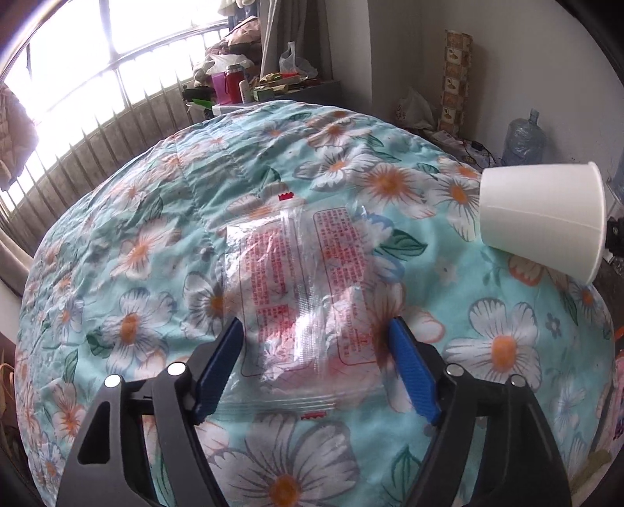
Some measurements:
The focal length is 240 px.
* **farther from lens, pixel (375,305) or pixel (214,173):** pixel (214,173)
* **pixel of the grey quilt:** not visible
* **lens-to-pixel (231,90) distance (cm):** 79.6
